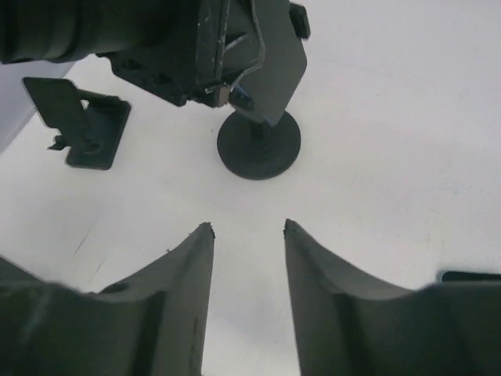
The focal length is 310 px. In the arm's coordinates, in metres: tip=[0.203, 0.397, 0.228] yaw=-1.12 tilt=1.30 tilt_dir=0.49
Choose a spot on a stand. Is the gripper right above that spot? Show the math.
Stand: at (256, 150)
Where the gripper would land: (275, 283)
Error right in the image ≈ -0.018 m
Error up in the image ≈ 0.160 m
Image right, in the arm's axes = (cos(yaw), sin(yaw)) = (cos(-1.12), sin(-1.12)) = (0.436, -0.900)
Image up, in the arm's axes = (-sin(yaw), cos(yaw)) = (0.900, 0.436)
Move = error right * image right + error up * image up = -0.018 * (0.436, -0.900) + 0.160 * (0.900, 0.436) = (0.136, 0.086) m
Goal = tip + move = (0.203, 0.397) + (0.136, 0.086) = (0.339, 0.483) m
Length of the move = sqrt(0.136^2 + 0.086^2) = 0.161 m
Lined up (within 0.02 m)? 0.161 >= 0.02, so no
